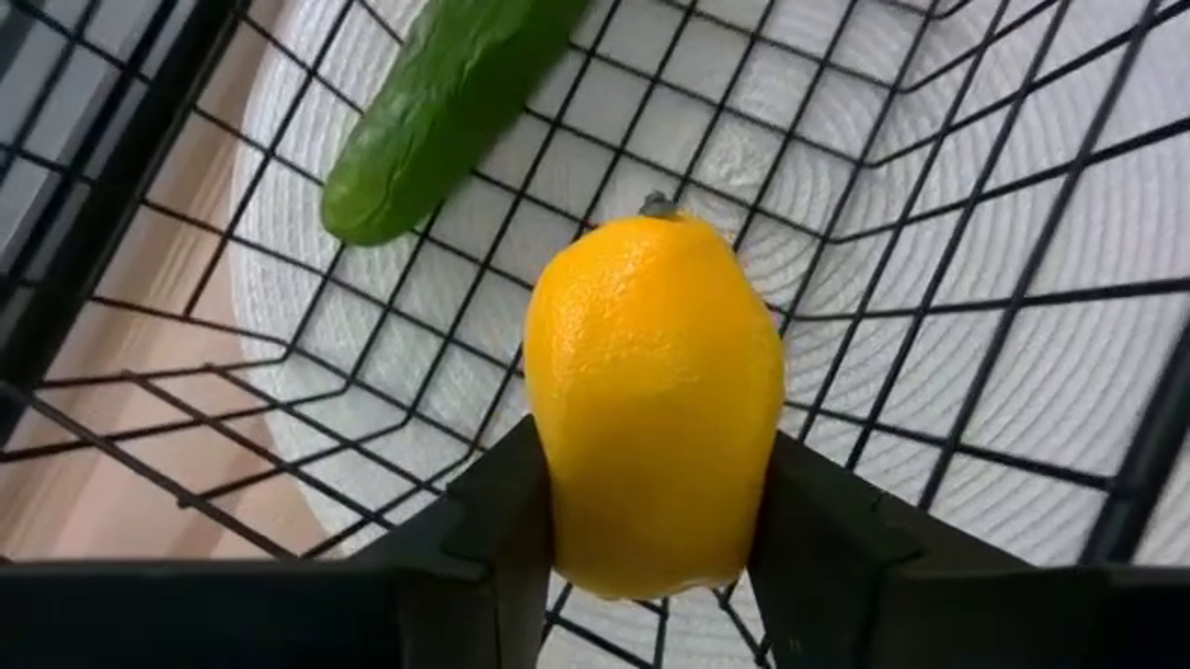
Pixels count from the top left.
Operator: In the real world, how wide is the fruit located at (x=655, y=365), in mm?
Robot: 36
Operator: distance the fruit located at (x=655, y=365) and the green cucumber located at (x=486, y=45)
Use mm.
Robot: 145
Operator: Estimate the distance from the camera to the fruit located at (x=655, y=365). Use mm.
Robot: 81
